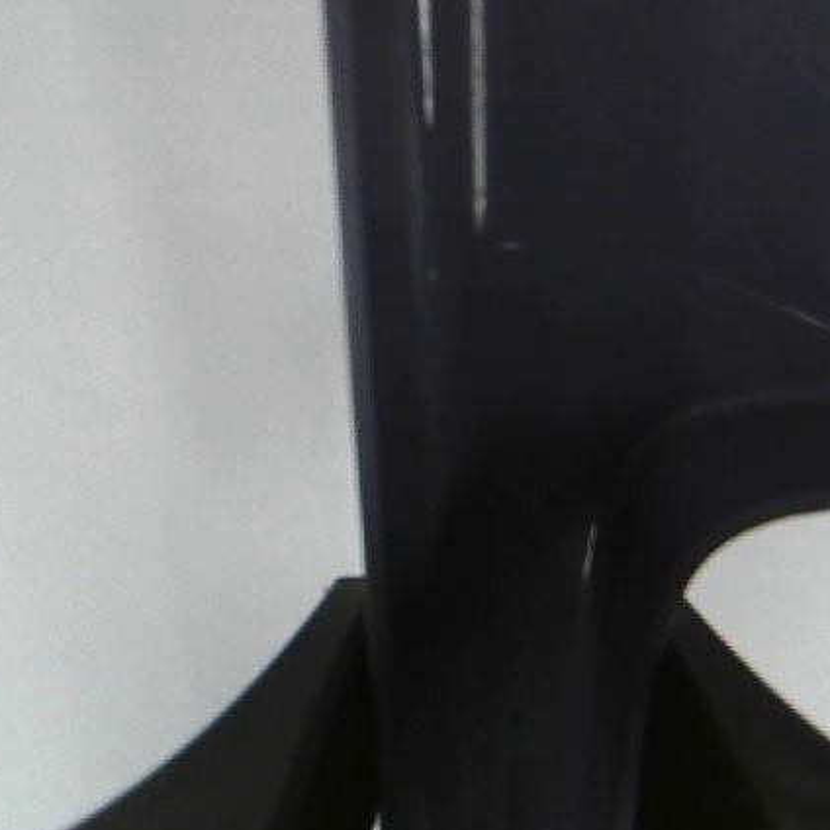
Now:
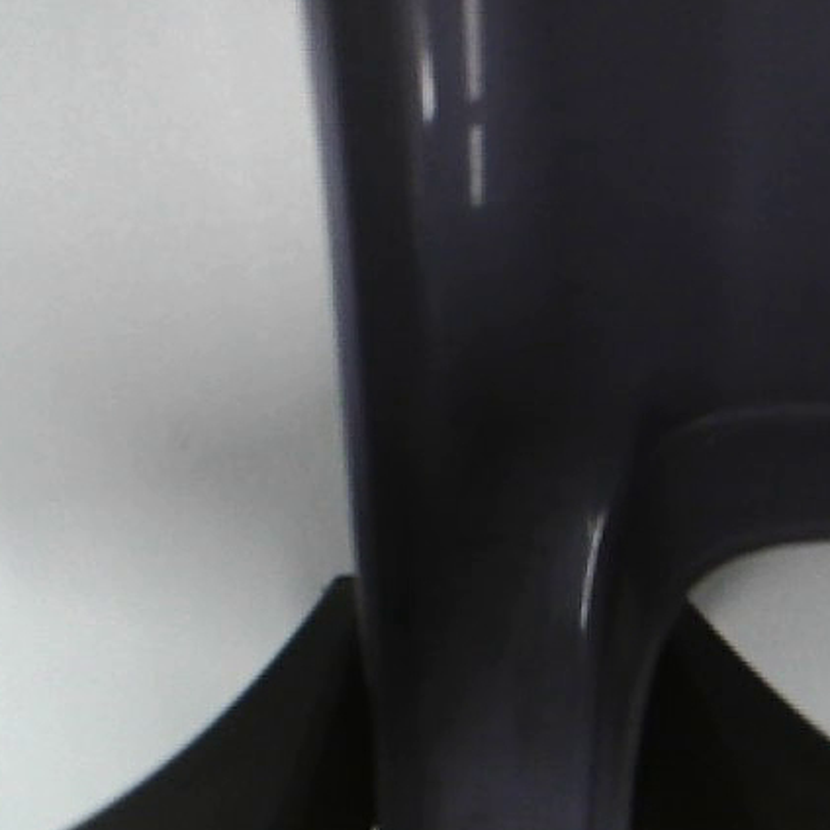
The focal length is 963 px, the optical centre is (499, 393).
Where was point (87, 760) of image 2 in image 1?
[181, 723]
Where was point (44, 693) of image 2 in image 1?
[162, 676]
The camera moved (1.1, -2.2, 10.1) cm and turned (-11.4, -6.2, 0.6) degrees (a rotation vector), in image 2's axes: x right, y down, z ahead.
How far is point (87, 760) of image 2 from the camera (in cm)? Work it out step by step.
Match in image 1: (181, 723)
Lens distortion: small
Corrected for the turn = (181, 723) rotated by (11.4, 6.2, -0.6) degrees = (307, 516)
Shift in y = 516 - 760 = -244 px
Pixels from centre = 516 - 393 = 123 px
Depth = (focal length × move down - pixels from centre × move ahead) / shift = (963 × (-2.2) - 123 × 10.1) / (-244) = (-2118.6 - 1242.3) / (-244) = -3360.9 / (-244) = 13.8 cm
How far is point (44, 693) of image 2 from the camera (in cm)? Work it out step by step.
Match in image 1: (162, 676)
Lens distortion: small
Corrected for the turn = (162, 676) rotated by (11.4, 6.2, -0.6) degrees = (287, 474)
Shift in x = 287 - 44 = 243 px
Pixels from centre = 287 - 499 = -212 px
Depth = (focal length × move right - pixels from centre × move ahead) / shift = (963 × 1.1 - (-212) × 10.1) / 243 = (1059.3 - (-2141.2)) / 243 = 3200.5 / 243 = 13.2 cm
